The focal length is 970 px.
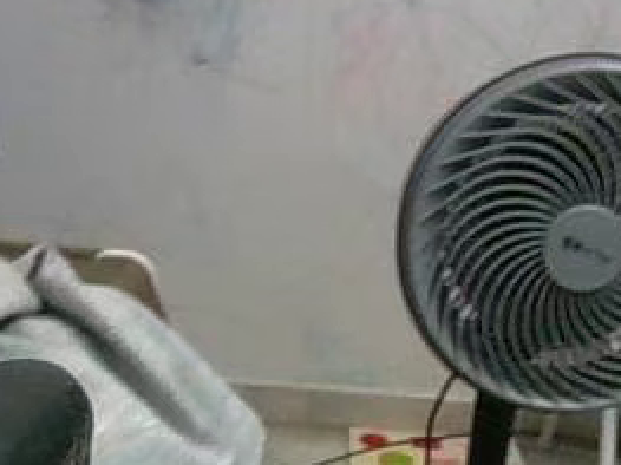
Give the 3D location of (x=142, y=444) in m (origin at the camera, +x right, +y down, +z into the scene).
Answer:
(-0.059, 0.075, 0.331)

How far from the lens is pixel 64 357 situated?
0.344 meters

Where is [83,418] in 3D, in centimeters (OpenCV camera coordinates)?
(-2.3, 1.9, 9.8)

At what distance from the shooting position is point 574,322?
27.89 inches

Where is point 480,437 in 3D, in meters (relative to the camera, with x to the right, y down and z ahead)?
(0.154, 0.187, 0.854)

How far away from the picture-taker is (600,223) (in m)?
0.683

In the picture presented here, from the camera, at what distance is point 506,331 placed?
0.714m

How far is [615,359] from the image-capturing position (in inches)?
27.94

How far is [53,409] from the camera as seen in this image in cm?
8.9

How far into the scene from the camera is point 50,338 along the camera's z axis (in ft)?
1.160

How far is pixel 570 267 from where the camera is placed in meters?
0.687

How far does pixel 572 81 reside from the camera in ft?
2.206
